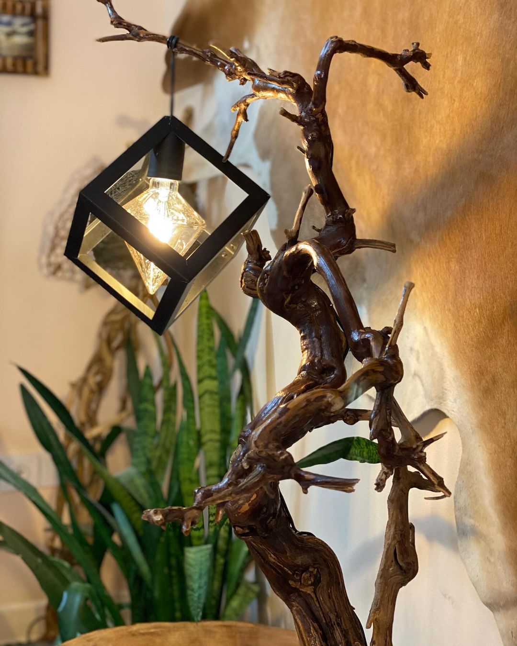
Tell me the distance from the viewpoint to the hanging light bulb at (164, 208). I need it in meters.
1.26
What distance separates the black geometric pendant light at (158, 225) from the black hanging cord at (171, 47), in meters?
0.21
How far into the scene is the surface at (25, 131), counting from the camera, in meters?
2.17
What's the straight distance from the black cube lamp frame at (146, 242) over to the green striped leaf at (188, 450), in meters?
0.70
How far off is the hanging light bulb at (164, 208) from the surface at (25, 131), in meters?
1.02
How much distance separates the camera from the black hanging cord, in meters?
1.19
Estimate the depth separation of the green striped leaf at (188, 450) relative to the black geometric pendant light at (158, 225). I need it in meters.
0.58
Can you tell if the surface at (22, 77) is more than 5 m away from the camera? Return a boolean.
False
